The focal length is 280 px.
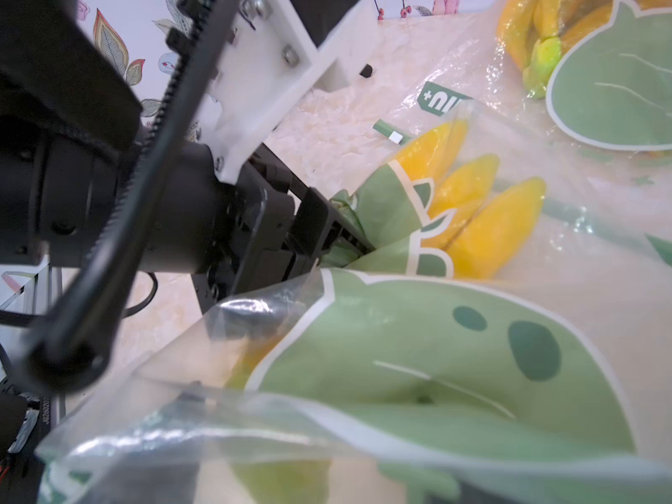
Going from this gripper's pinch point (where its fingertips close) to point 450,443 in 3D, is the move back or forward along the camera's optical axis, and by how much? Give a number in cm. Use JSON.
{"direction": "back", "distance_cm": 3.2}

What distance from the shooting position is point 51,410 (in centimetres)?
27.6

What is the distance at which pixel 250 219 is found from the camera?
0.10 m

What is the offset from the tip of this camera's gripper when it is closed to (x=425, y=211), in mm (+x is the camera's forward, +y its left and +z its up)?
(69, -60, 69)

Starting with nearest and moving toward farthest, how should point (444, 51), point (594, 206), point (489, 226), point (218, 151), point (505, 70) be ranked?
point (218, 151), point (489, 226), point (594, 206), point (505, 70), point (444, 51)

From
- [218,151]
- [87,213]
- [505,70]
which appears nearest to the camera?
[87,213]

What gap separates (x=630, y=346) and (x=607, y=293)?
1.18 inches

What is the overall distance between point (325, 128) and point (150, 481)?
39.7 centimetres

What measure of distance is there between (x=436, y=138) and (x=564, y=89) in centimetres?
15.9

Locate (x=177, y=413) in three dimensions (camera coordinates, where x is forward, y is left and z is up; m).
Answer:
(0.067, 0.039, -0.037)

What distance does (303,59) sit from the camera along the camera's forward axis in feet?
0.31

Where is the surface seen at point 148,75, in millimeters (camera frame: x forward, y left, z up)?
(479, 350, 306)

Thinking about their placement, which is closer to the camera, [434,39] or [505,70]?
[505,70]

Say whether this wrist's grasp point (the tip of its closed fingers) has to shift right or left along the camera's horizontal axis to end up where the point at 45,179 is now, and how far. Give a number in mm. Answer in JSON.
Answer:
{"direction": "left", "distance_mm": 71}

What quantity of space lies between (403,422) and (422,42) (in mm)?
506

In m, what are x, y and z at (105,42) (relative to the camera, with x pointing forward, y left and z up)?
(0.422, 0.389, 0.328)

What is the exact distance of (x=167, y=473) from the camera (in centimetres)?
6.2

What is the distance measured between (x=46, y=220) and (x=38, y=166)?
14mm

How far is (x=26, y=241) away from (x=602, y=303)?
0.28 meters

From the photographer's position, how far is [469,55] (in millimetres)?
373

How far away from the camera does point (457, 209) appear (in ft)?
0.55

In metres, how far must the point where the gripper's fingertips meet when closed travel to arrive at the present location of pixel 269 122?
0.09

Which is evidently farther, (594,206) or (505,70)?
(505,70)

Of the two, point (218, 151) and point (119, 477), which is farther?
point (218, 151)

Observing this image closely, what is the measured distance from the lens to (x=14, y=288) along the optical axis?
0.46m

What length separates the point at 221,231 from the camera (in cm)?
10.8

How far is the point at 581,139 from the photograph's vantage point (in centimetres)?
24.2
